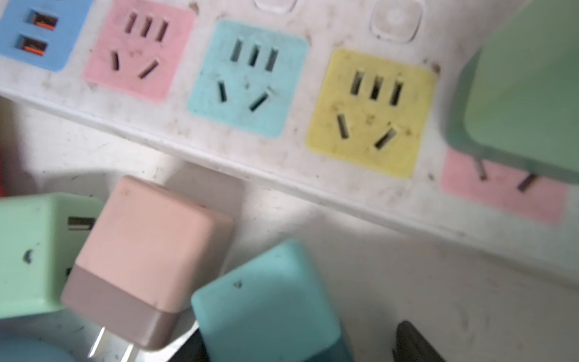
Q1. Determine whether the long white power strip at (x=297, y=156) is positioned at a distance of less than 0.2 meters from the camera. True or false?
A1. True

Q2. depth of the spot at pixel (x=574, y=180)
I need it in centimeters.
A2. Roughly 6.2 centimeters from the viewpoint.

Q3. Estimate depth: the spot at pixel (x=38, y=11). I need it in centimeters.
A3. It's about 10.5 centimeters away.

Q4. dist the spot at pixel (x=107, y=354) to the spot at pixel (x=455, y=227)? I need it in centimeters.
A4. Approximately 13.9 centimeters.

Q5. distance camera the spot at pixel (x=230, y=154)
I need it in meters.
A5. Around 0.083 meters.

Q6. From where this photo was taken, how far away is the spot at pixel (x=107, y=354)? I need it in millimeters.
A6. The depth is 107 millimeters.

